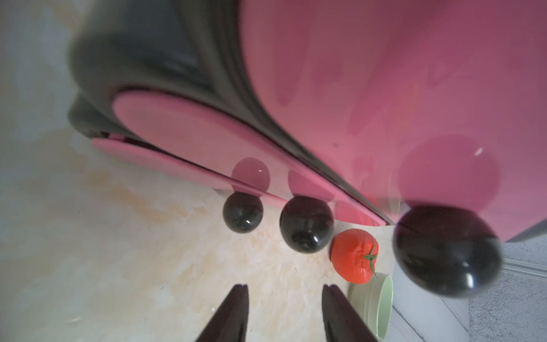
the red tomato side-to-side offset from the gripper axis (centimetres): right: 11
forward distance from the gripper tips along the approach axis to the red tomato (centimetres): 14
